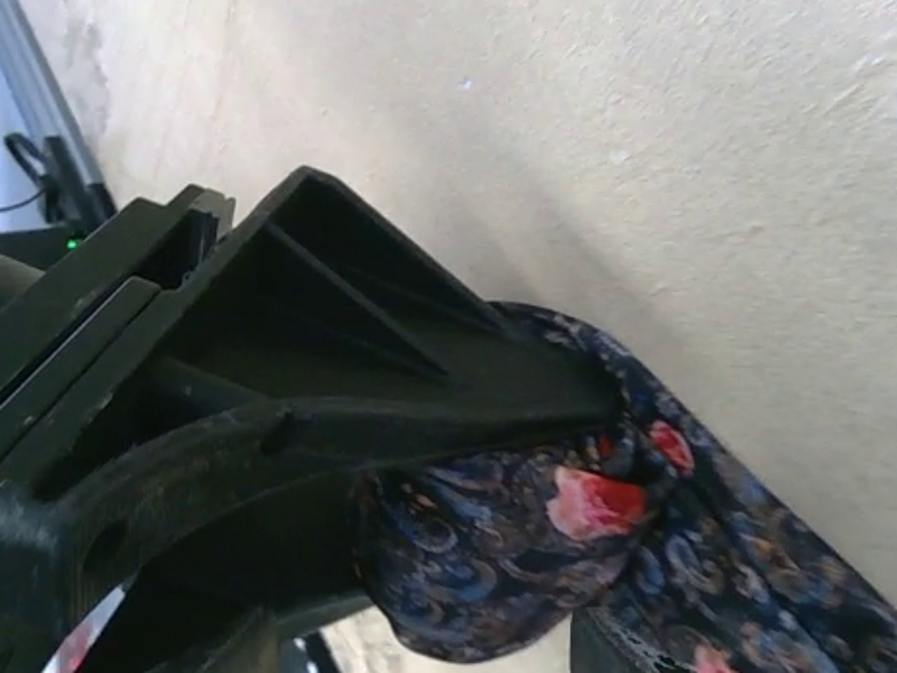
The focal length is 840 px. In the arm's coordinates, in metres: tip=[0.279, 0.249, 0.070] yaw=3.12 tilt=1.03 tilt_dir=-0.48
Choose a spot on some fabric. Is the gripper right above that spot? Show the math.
Fabric: pixel (617, 523)
Where the gripper would land: (584, 558)
Error right in the picture ≈ 0.006 m
Error up in the picture ≈ 0.010 m
Picture right, in the arm's axes = (cos(yaw), sin(yaw)) = (cos(3.12), sin(3.12)) = (-1.000, 0.022)
Picture up, in the arm's axes = (-sin(yaw), cos(yaw)) = (-0.022, -1.000)
Move = error right * picture right + error up * picture up = 0.006 * (-1.000, 0.022) + 0.010 * (-0.022, -1.000) = (-0.006, -0.010) m
Target = tip + move = (0.279, 0.249) + (-0.006, -0.010) = (0.273, 0.239) m
Length of the move = sqrt((-0.006)^2 + (-0.010)^2) = 0.012 m
Lined up (within 0.02 m)? 0.012 < 0.02, so yes
